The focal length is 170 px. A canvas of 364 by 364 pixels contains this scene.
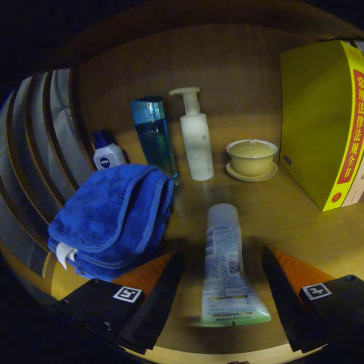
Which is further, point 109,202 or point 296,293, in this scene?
point 109,202

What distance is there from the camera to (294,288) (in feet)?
0.188

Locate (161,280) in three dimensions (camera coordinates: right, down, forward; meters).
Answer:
(-0.019, 0.076, 0.094)

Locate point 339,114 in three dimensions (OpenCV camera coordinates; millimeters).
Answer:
(159, -89, 102)

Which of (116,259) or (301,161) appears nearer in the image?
(116,259)

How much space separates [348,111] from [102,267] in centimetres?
30.7

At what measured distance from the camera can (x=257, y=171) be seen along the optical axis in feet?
0.799

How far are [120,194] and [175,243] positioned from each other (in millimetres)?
92

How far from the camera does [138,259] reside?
138mm

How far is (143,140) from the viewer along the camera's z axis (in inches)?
9.80

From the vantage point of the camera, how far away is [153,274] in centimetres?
10.1

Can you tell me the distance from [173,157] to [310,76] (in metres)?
0.262

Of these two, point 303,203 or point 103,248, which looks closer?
point 103,248

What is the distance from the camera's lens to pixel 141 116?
22.3 centimetres

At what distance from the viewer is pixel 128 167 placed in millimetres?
208

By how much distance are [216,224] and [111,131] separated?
29.1 centimetres

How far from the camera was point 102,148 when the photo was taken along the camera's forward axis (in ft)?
0.946
